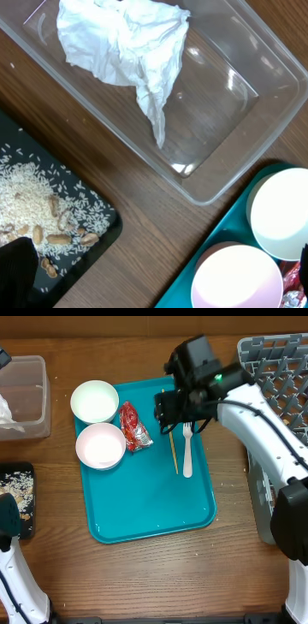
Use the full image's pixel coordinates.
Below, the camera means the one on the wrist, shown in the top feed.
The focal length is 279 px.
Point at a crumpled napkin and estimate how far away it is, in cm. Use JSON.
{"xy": [126, 43], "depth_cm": 33.8}
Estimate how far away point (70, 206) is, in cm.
36.0
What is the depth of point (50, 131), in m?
0.356
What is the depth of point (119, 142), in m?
0.368
